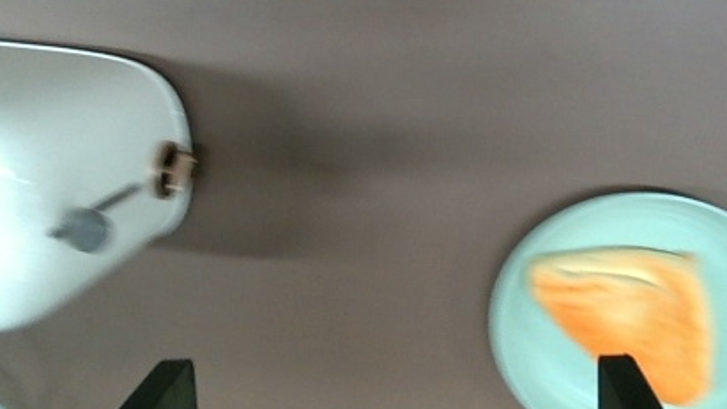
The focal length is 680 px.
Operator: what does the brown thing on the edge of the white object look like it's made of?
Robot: maybe wood or brown plastic
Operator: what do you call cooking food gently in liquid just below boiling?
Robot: simmering
Operator: Is the spot at pixel (91, 232) at a distance of less than 53cm from the tips of the gripper fingers? Write 1 for yes and 0 for no.
Robot: 1
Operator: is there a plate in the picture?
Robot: yes, there's a round one on the right side.
Operator: How far apart are the jaw tips and the spot at pixel (34, 179)? Give it in cm.
Robot: 27.5cm.
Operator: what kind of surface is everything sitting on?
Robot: it's a plain, smooth-looking grayish brown surface.
